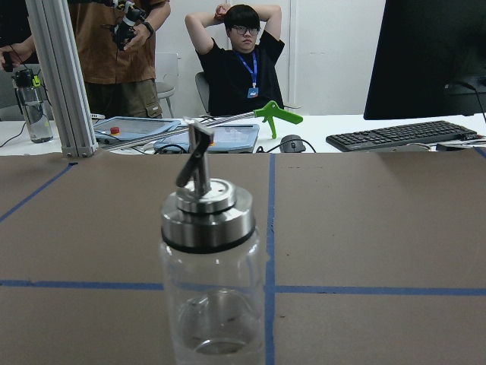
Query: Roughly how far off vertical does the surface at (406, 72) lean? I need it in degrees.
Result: about 4 deg
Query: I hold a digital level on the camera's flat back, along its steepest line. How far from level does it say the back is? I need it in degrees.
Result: about 64 deg
